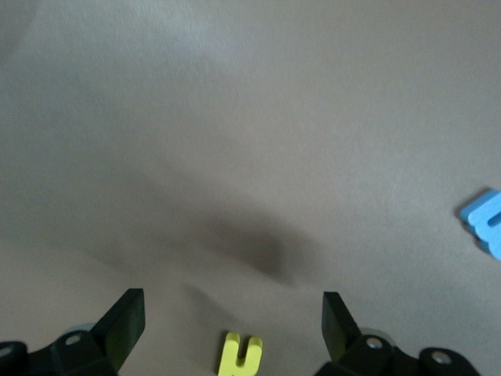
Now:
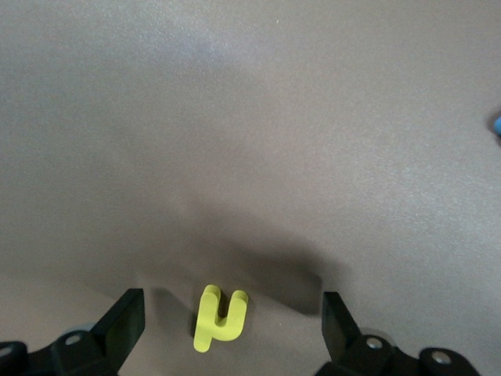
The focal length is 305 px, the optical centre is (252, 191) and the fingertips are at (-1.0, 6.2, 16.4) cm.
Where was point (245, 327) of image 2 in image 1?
[260, 367]
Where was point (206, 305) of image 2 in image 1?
[228, 351]
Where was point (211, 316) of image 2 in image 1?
[232, 359]
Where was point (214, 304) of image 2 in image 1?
[235, 349]
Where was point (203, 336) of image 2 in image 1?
[225, 373]
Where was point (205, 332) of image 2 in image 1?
[227, 371]
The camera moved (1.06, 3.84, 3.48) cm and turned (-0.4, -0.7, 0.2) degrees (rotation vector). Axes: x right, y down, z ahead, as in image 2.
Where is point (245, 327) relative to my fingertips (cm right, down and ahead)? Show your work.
Same point in image 1: (260, 367)
Lens distortion: small
Without the rotation = (260, 367) rotated by (0.4, 0.7, -0.2) degrees = (264, 364)
Parallax in y = 364 − 327 = 37 px
Pixels from centre = 364 − 191 = 173 px
Depth = (focal length × move down − pixels from centre × move ahead) ÷ parallax = (305 × 3.84 − 173 × 3.48) ÷ 37 = (1171.2 − 602.04) ÷ 37 = 569.16 ÷ 37 = 15.4 cm
Right of the camera = (x − centre x) × depth ÷ focal length = (245 − 252) × 15.4 ÷ 305 = -0.4 cm
Down from the camera = (y − centre y) × depth ÷ focal length = (327 − 191) × 15.4 ÷ 305 = 6.9 cm
Offset = (right, down, depth) − fingertips = (-0.4, 6.9, 15.4) − (-1.0, 6.2, 16.4) = (0.6, 0.7, -1.0) cm
If I closed now, would that point be between the fingertips? yes
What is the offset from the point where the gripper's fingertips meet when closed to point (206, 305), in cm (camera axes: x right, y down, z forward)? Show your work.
Same point in image 1: (228, 351)
Lens distortion: small
Without the rotation = (228, 351) rotated by (0.4, 0.7, -0.2) degrees = (232, 348)
Parallax in y = 348 − 305 = 43 px
Pixels from centre = 348 − 191 = 157 px
Depth = (focal length × move down − pixels from centre × move ahead) ÷ parallax = (305 × 3.84 − 157 × 3.48) ÷ 43 = (1171.2 − 546.36) ÷ 43 = 624.84 ÷ 43 = 14.5 cm
Right of the camera = (x − centre x) × depth ÷ focal length = (206 − 252) × 14.5 ÷ 305 = -2.2 cm
Down from the camera = (y − centre y) × depth ÷ focal length = (305 − 191) × 14.5 ÷ 305 = 5.4 cm
Offset = (right, down, depth) − fingertips = (-2.2, 5.4, 14.5) − (-1.0, 6.2, 16.4) = (-1.2, -0.8, -1.9) cm
If I closed now, would that point be between the fingertips? yes
